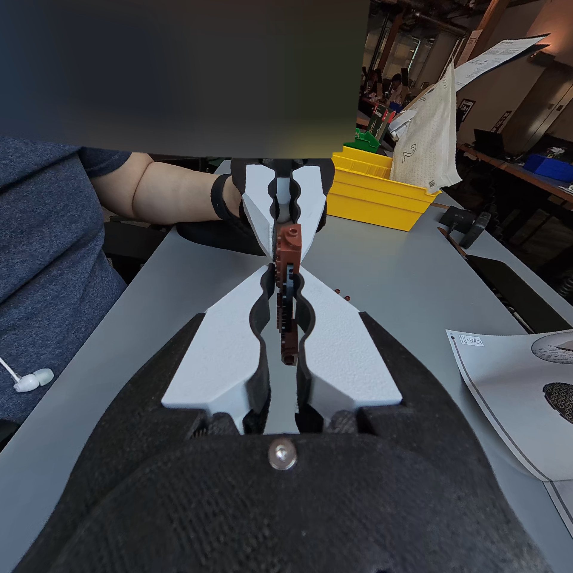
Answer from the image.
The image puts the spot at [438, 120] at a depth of 0.487 m.
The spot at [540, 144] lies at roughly 2.501 m from the camera.
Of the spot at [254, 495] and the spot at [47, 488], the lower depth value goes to the spot at [254, 495].
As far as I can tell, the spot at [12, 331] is 0.180 m from the camera.
